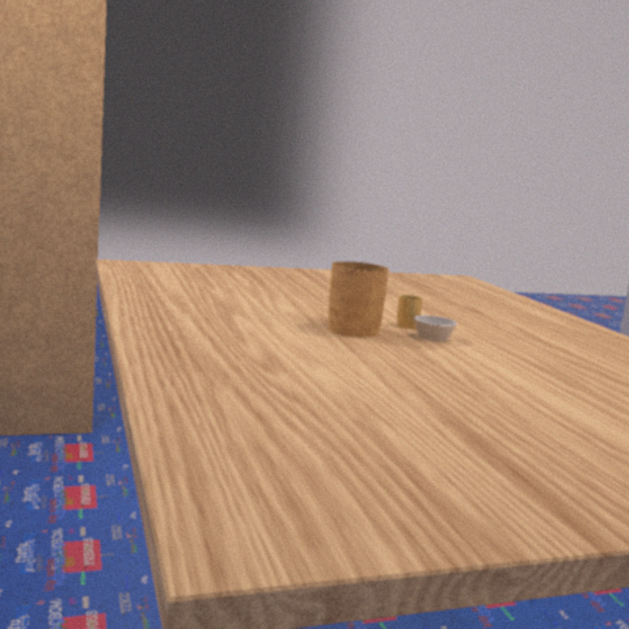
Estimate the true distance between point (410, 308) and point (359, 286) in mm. 126 millimetres
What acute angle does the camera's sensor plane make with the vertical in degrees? 12°
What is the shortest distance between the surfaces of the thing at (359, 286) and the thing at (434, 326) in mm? 47 millimetres
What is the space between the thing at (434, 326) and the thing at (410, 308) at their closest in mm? 17 millimetres
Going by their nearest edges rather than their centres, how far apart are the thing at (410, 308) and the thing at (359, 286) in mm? 46 millimetres
